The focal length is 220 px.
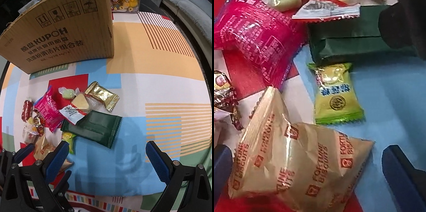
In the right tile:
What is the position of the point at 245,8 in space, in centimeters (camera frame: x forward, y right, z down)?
(12.8, -4.7, -6.2)

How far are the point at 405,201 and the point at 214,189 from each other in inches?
3.31

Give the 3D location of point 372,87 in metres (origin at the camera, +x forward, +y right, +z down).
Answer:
(0.152, 0.037, -0.012)

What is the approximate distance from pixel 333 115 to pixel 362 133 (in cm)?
2.4

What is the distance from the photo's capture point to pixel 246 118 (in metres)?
0.145

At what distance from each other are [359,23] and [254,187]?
0.407 ft

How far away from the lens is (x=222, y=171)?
98 millimetres

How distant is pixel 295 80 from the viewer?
0.152m

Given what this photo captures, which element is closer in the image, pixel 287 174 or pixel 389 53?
pixel 287 174

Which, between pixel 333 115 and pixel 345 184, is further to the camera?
pixel 333 115

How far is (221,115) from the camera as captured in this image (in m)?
0.119

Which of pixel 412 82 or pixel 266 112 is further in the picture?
pixel 412 82

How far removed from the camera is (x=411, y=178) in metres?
0.085

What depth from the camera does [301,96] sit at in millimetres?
149

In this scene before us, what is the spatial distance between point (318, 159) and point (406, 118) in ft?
0.247

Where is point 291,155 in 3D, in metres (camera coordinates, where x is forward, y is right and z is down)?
(0.101, -0.013, 0.023)

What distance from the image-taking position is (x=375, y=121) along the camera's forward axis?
0.146 meters

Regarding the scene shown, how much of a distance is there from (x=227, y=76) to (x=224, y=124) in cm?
3.3

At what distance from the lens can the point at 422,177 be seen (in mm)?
84

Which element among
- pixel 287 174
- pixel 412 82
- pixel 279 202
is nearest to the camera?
pixel 287 174

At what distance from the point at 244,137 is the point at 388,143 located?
9.1 cm

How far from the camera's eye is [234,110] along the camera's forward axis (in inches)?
5.46

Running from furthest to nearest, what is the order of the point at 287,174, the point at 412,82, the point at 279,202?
the point at 412,82 > the point at 279,202 > the point at 287,174
